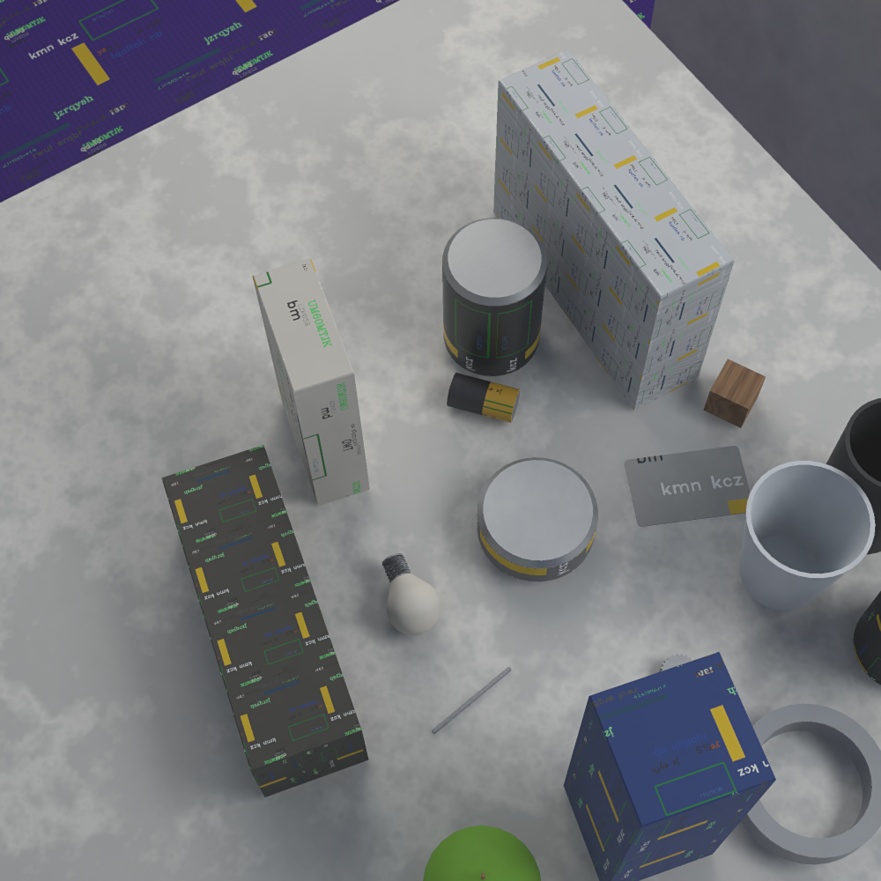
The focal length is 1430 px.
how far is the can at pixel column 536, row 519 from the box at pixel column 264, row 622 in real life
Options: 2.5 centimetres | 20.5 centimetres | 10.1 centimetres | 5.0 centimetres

20.5 centimetres

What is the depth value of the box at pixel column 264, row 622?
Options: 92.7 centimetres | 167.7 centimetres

92.7 centimetres

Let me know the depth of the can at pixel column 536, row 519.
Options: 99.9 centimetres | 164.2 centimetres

99.9 centimetres

